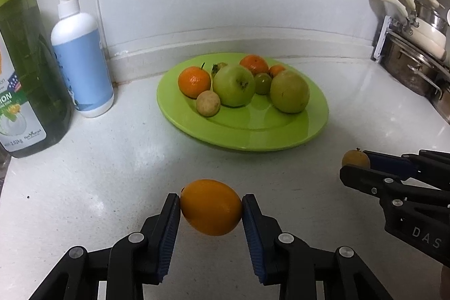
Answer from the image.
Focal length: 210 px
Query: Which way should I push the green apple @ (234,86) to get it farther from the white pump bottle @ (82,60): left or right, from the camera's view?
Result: Right.
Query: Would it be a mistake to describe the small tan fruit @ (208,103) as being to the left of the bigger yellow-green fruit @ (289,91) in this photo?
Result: No.
